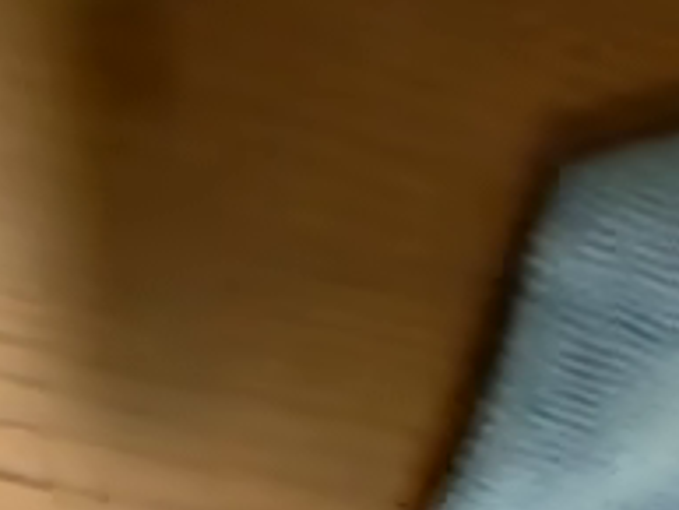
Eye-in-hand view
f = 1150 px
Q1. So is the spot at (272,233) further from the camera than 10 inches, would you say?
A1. no

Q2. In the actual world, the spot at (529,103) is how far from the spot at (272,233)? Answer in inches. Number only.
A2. 1.5

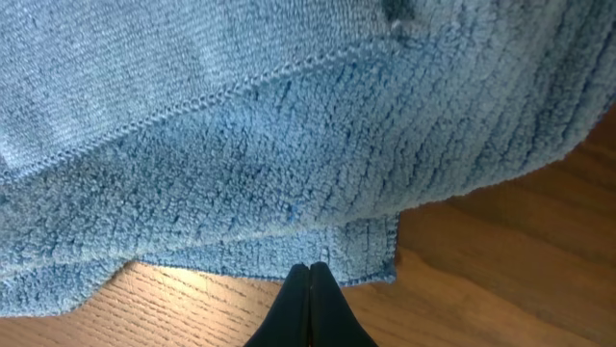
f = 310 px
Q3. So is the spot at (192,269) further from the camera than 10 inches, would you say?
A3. no

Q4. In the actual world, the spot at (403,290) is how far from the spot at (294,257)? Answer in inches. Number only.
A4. 1.9

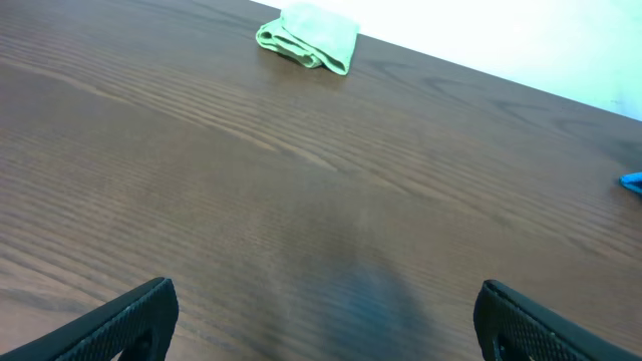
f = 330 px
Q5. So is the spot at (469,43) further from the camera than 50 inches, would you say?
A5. no

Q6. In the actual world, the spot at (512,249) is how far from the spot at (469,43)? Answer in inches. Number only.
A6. 15.6

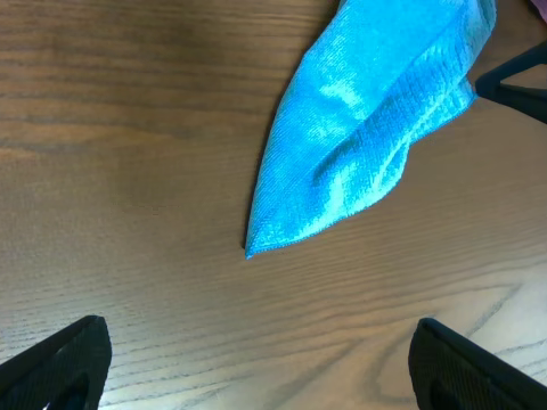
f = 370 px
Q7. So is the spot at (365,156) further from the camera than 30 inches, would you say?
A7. no

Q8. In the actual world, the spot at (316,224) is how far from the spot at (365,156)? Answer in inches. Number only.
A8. 2.6

